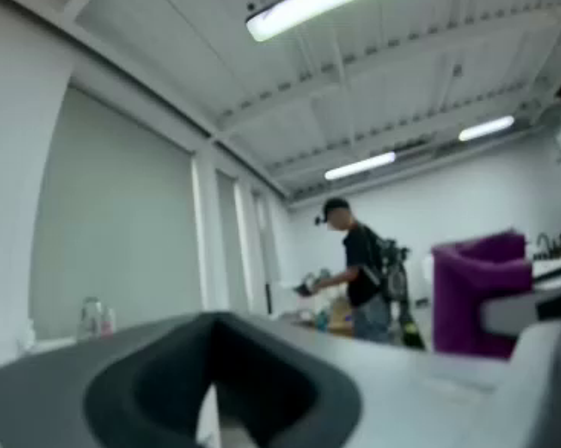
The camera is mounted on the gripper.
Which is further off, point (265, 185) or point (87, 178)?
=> Point (265, 185).
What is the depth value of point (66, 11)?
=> 0.63 m.
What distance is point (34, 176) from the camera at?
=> 0.71 m.
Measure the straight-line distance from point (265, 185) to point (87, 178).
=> 3.22 m.
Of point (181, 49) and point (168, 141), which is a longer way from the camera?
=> Point (168, 141).
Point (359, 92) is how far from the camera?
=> 2.55 m.
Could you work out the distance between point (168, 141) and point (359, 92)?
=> 2.29 m.
